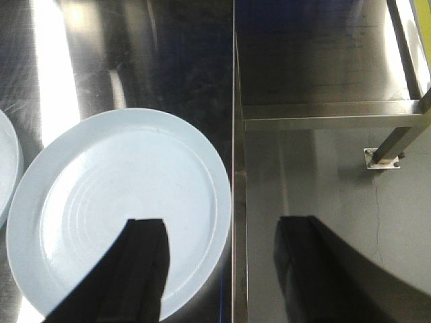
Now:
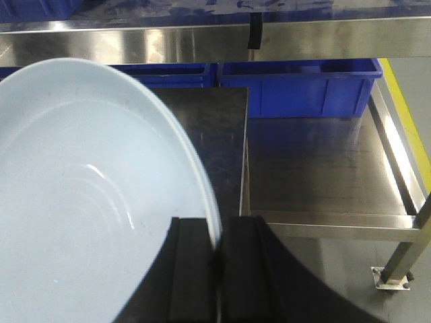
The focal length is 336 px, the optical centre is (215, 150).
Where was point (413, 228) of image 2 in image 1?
[415, 113]
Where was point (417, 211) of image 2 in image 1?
[422, 95]
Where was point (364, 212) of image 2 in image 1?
[364, 99]
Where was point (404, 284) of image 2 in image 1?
[395, 163]
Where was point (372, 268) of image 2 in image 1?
[365, 150]
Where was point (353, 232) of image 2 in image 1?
[350, 121]
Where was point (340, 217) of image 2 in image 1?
[338, 107]
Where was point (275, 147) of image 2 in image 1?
[268, 28]
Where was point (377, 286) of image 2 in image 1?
[368, 166]
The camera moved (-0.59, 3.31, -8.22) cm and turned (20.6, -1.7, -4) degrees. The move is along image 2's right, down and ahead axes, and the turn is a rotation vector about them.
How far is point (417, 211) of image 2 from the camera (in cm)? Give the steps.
In image 1: (422, 95)
Lens distortion: small
Corrected for the turn = (422, 95) rotated by (-20.6, 1.7, 4) degrees = (438, 233)
Disparity in y = 233 - 211 = 22 px
Pixels from centre = 233 - 150 = 83 px
Depth = (focal length × move down - pixels from centre × move ahead) / disparity = (336 × 3.31 - 83 × (-8.22)) / 22 = (1112.16 - (-682.26)) / 22 = 1794.42 / 22 = 81.6 cm
